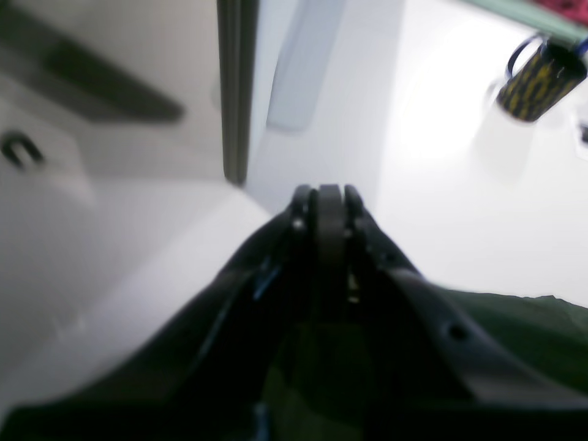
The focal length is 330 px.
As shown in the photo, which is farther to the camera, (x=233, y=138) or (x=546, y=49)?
(x=546, y=49)

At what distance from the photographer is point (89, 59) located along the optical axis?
1.461 feet

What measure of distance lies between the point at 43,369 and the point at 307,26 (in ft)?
1.86

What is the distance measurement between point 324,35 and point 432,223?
13.93 inches

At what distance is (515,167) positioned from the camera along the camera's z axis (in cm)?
47.2

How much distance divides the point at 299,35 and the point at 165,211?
0.36m

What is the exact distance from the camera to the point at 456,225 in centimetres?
42.0

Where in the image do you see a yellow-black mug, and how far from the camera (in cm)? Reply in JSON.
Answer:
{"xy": [541, 80], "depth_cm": 46.2}

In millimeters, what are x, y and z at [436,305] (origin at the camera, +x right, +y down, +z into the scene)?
(29, 18, 66)

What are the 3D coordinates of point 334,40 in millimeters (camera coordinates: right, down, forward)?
(67, -294, 540)

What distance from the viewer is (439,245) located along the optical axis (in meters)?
0.41

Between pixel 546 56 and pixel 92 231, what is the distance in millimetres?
636

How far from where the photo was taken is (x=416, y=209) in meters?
0.42

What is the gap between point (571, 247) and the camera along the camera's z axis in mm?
426

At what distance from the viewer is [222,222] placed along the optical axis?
388 millimetres

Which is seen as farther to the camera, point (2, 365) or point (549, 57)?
point (549, 57)

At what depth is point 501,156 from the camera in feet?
1.56

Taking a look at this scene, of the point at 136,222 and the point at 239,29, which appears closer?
the point at 239,29
